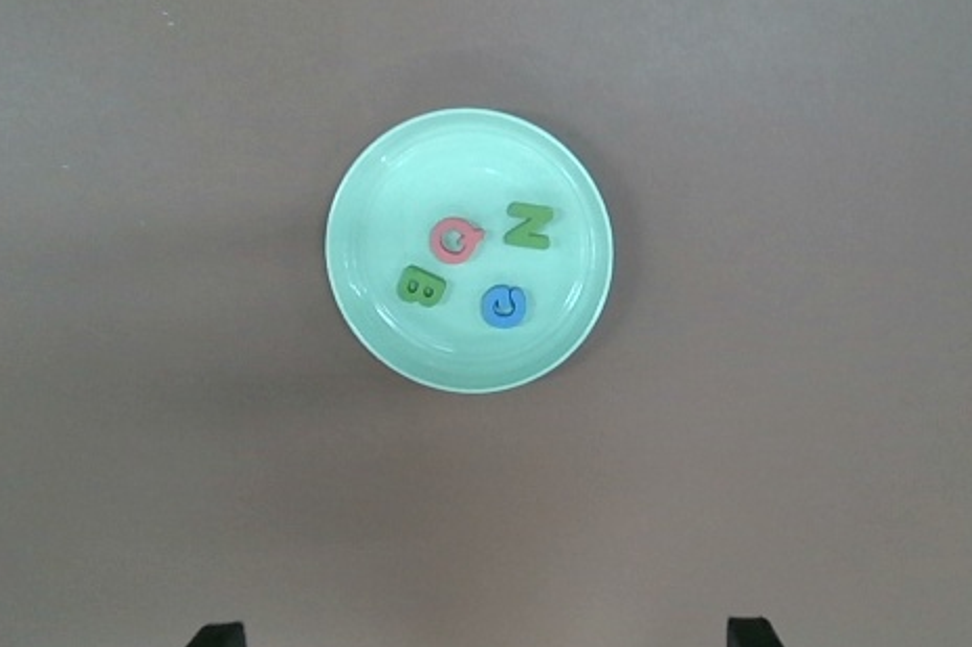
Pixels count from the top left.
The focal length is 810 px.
Teleop here, how wide is the mint green plate so I can set the jaws, in metres? Just the number. -> 0.197
How far back from the lens is the mint green plate, in metres? Just the number. -> 0.592
